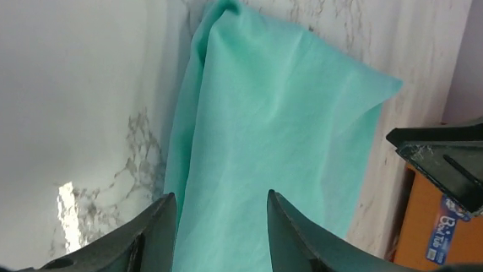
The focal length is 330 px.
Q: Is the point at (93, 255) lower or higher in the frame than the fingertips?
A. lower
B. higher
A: A.
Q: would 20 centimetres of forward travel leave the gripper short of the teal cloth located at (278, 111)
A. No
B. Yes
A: A.
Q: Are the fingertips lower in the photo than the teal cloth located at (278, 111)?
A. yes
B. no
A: A.
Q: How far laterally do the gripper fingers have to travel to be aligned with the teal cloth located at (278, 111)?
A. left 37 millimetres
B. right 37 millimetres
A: B.
